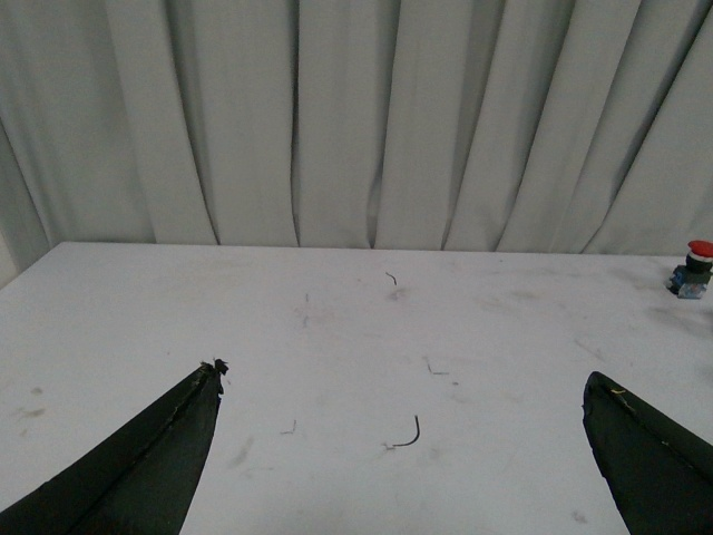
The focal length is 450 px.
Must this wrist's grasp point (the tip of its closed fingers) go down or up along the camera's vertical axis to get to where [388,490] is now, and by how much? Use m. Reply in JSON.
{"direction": "down", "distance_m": 0.150}

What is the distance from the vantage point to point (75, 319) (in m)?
0.52

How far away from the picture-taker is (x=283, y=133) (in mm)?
582

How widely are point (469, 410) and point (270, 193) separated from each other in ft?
1.31

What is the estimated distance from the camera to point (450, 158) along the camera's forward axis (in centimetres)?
60.0

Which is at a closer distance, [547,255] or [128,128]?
[128,128]

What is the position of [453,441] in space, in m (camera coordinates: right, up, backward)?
(0.086, -0.149, -0.392)

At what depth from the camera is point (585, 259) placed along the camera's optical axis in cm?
70.1

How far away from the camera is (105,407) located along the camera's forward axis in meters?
0.41

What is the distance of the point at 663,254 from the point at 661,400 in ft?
1.20

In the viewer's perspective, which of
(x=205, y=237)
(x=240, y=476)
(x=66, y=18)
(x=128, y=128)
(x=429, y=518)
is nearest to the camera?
(x=429, y=518)

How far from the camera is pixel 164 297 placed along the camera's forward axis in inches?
22.43

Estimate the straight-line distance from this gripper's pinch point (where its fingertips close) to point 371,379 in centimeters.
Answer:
36.5

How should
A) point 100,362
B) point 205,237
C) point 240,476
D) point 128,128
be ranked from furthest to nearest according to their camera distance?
1. point 205,237
2. point 128,128
3. point 100,362
4. point 240,476

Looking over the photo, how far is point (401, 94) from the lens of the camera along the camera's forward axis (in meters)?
0.55

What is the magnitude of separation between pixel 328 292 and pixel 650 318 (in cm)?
42.0

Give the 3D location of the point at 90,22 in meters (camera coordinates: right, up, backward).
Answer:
(-0.307, 0.289, -0.507)

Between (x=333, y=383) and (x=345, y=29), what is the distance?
1.302 ft

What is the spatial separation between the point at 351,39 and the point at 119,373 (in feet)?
1.47

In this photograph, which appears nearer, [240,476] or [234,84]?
[240,476]

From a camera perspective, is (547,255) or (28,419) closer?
(28,419)

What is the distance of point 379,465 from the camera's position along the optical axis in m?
0.37

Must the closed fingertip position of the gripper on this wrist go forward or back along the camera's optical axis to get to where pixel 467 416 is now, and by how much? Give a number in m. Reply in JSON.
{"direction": "forward", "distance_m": 0.318}

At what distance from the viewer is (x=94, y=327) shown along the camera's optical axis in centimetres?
51.3

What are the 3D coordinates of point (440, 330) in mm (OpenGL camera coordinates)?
(100, -67, -532)

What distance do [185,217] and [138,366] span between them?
10.57 inches

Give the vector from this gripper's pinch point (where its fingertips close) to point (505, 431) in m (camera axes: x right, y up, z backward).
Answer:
(0.127, -0.123, -0.303)
